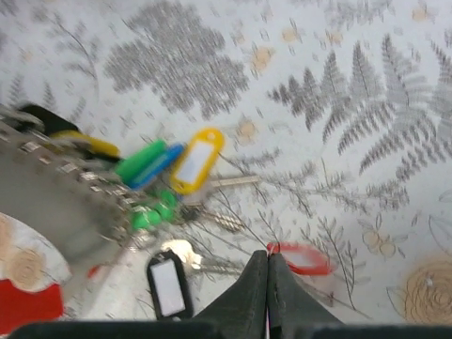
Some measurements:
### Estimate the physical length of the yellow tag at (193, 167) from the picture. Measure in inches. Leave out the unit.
2.0

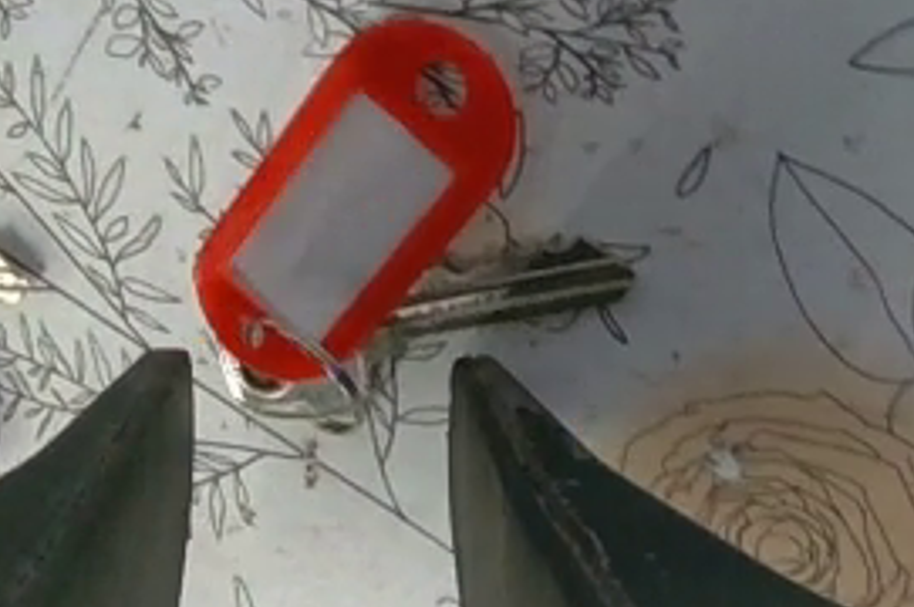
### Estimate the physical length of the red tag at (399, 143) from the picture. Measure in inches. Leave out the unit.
1.8

